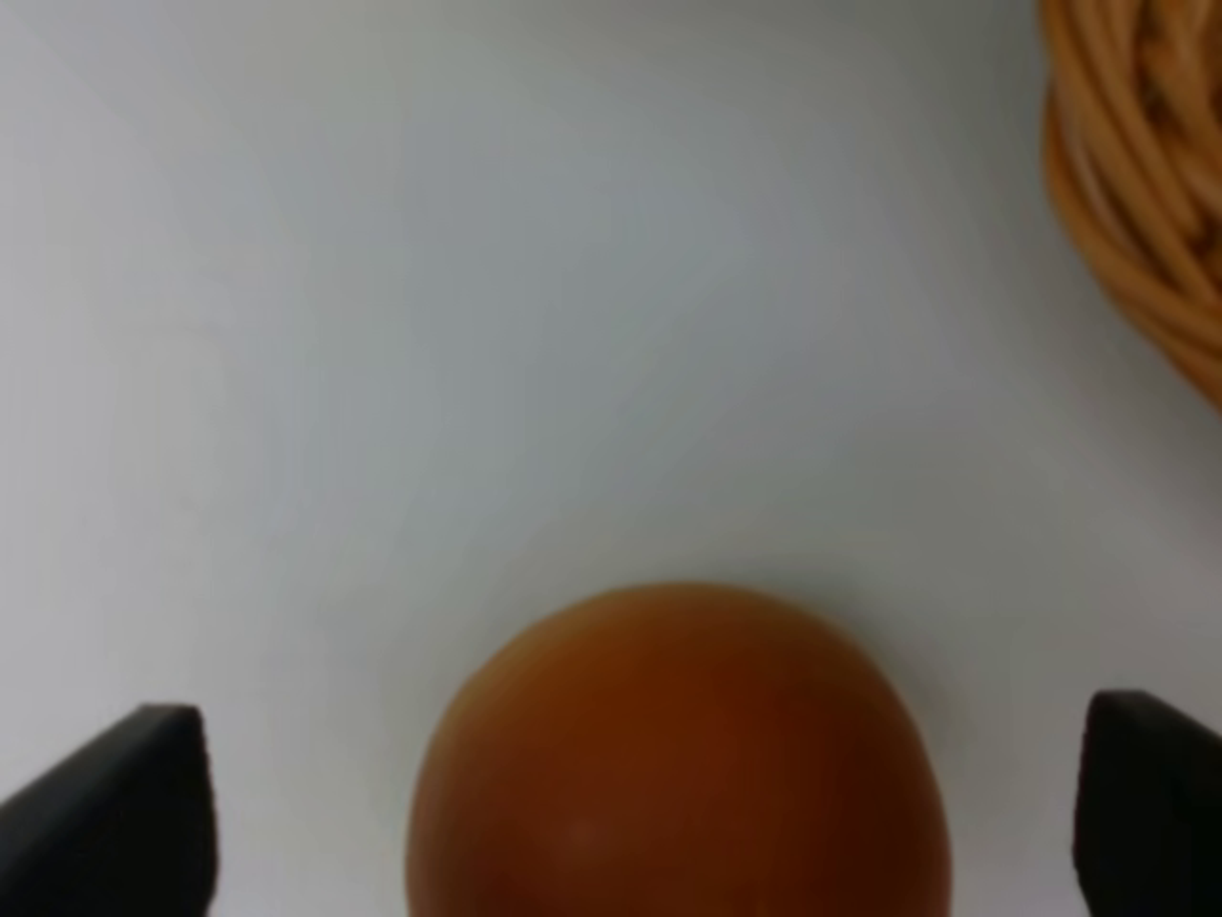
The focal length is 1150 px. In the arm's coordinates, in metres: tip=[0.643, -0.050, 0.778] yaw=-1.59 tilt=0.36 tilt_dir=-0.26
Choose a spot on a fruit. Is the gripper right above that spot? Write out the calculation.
Fruit: at (678, 755)
Going straight down, the gripper lands at: (622, 693)
Error right in the picture ≈ 0.007 m
Error up in the picture ≈ -0.007 m
Picture right, in the arm's axes = (cos(yaw), sin(yaw)) = (cos(-1.59), sin(-1.59)) = (-0.019, -1.000)
Picture up, in the arm's axes = (-sin(yaw), cos(yaw)) = (1.000, -0.019)
Move = error right * picture right + error up * picture up = 0.007 * (-0.019, -1.000) + (-0.007) * (1.000, -0.019) = (-0.007, -0.007) m
New position = tip + move = (0.643, -0.050) + (-0.007, -0.007) = (0.636, -0.057) m
Distance to move = sqrt((-0.007)^2 + (-0.007)^2) = 0.010 m
Lined up (within 0.02 m)? 0.010 < 0.02, so yes
